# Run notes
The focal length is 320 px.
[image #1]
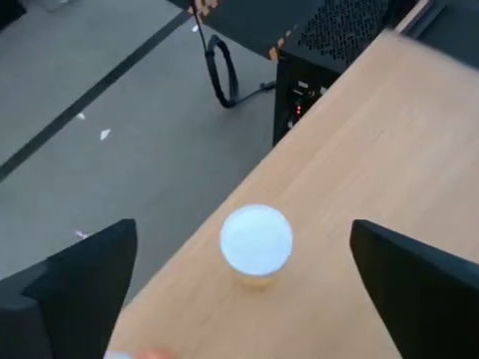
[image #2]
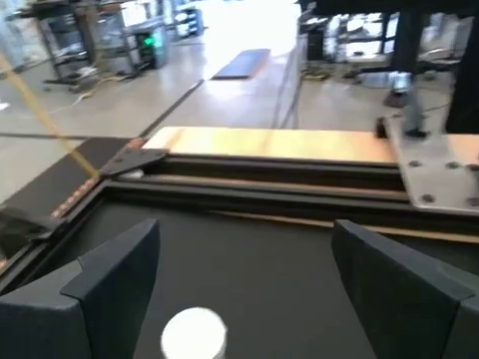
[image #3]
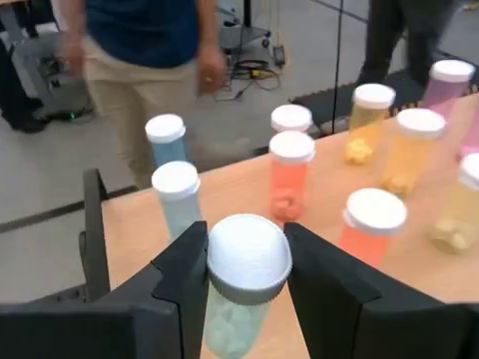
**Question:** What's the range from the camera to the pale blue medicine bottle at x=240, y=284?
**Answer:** Approximately 82 mm.

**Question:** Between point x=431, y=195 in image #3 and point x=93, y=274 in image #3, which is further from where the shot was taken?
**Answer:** I think point x=431, y=195 in image #3.

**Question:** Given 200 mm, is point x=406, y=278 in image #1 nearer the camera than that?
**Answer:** yes

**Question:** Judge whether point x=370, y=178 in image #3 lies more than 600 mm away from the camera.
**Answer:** no

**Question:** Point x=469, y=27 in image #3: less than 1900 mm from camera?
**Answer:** no

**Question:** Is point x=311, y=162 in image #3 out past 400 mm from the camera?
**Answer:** no

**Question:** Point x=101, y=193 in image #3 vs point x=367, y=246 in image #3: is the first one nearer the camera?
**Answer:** no

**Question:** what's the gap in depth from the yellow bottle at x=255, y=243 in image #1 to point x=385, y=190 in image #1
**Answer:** 74 mm behind.

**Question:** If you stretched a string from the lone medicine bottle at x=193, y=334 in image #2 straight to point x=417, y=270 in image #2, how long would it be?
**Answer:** Estimated: 89 mm.

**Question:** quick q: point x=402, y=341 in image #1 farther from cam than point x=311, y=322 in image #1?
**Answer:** no

